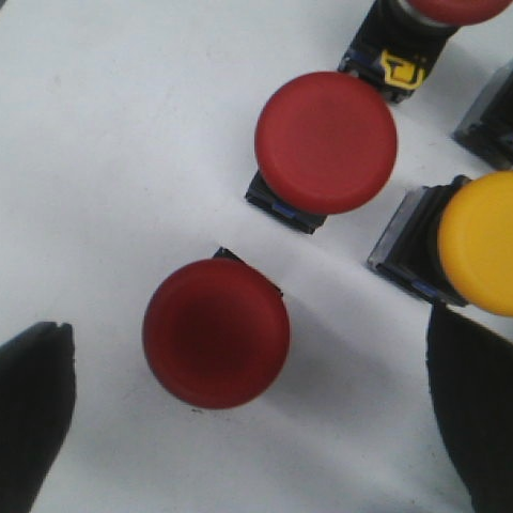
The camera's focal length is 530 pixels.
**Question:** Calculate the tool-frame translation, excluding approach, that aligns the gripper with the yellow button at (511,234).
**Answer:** 6.9 centimeters to the right, 2.3 centimeters up

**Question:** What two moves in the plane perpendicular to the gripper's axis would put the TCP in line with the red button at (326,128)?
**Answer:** 2.1 centimeters to the right, 4.9 centimeters up

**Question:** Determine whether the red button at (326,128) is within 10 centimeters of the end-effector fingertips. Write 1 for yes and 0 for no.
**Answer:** 1

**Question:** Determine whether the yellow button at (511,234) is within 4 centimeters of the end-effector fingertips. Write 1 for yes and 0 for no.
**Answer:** 0

